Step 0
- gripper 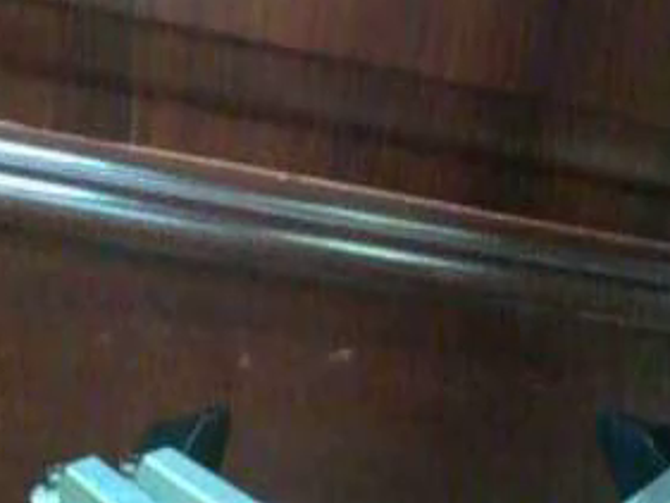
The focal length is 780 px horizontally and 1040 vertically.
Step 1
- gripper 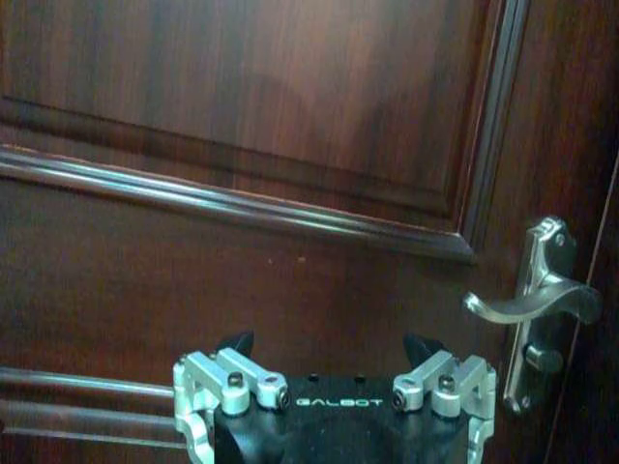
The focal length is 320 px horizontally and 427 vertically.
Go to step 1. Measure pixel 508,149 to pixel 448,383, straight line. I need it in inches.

roughly 8.3 inches

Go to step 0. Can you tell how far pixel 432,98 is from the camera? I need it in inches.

Approximately 8.2 inches.

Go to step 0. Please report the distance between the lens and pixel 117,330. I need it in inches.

Estimated at 8.4 inches.

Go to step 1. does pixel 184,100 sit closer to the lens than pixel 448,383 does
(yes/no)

no

